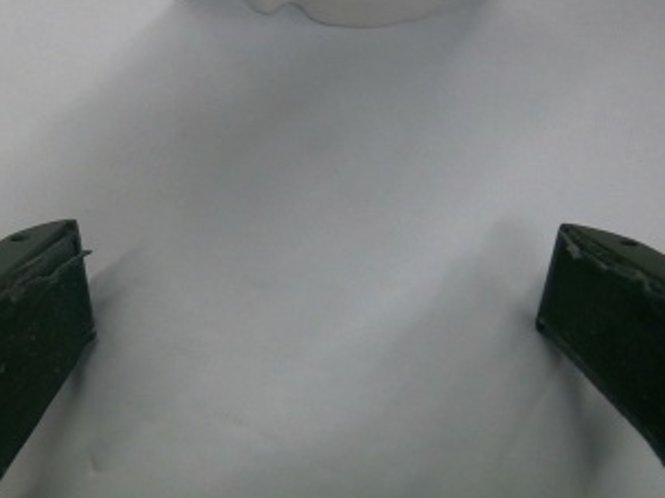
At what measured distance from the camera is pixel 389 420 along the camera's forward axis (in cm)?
9.2

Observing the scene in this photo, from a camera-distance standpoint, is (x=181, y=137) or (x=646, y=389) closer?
(x=646, y=389)

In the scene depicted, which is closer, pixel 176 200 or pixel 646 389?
pixel 646 389

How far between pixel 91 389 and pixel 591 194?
11.8 cm

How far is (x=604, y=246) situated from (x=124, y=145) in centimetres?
10.0

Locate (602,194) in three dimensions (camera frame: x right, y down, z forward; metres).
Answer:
(0.063, -0.013, 0.119)

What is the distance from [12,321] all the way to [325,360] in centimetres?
5.6

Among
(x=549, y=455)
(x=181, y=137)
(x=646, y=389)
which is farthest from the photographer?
(x=181, y=137)

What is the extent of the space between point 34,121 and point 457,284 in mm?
107

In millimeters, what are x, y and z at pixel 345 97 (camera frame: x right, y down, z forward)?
(3, -39, 123)

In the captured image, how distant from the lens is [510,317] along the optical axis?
0.103 meters

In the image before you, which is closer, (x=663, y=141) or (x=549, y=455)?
(x=549, y=455)

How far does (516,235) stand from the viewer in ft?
0.366

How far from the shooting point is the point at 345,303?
10.0 cm

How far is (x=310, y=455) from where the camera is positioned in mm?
87

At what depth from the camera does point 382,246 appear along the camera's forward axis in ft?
0.350

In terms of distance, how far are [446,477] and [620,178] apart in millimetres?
82

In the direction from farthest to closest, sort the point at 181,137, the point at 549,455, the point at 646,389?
the point at 181,137 → the point at 549,455 → the point at 646,389

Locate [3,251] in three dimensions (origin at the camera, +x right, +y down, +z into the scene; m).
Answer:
(-0.050, 0.000, 0.068)

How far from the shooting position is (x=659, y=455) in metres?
0.069

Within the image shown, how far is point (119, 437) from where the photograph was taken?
0.276 feet

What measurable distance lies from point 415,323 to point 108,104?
0.091 m

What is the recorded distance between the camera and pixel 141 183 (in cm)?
10.6
